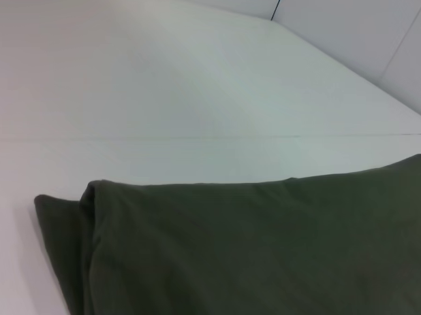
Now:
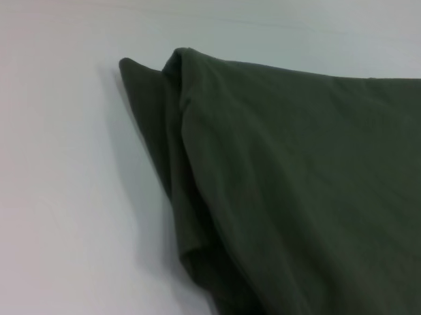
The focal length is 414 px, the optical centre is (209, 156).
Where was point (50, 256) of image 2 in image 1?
out of view
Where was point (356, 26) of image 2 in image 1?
[276, 127]
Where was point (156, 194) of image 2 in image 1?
out of view
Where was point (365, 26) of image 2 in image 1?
[284, 125]
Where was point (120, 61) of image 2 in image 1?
[35, 199]
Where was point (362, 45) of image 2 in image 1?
[282, 144]
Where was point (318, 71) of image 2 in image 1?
[241, 176]
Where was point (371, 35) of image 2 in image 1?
[290, 134]
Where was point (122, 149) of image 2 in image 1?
[35, 295]
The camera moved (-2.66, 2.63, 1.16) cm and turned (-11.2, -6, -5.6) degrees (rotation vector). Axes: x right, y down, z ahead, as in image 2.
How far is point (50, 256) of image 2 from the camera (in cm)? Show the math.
Same point in image 1: out of view, so can't triangulate
Depth ≈ 18.7 cm
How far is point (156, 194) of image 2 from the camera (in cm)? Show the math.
Same point in image 1: out of view, so can't triangulate
Depth ≈ 23.1 cm
